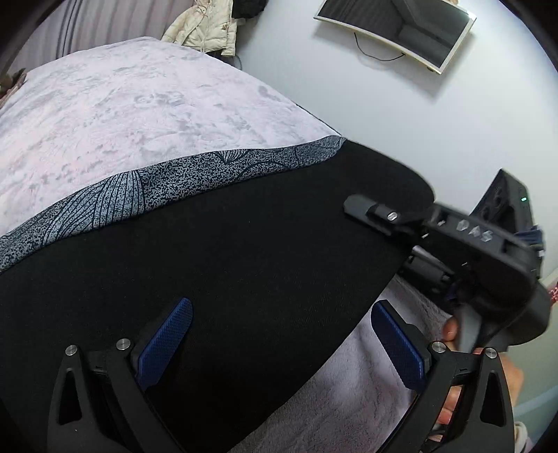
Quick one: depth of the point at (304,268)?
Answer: 12.6 centimetres
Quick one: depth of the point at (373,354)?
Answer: 12.5 centimetres
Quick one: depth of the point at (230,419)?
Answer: 7.1 centimetres
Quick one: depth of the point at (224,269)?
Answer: 11.5 centimetres
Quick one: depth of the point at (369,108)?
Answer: 86.9 centimetres
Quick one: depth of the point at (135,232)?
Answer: 10.9 centimetres
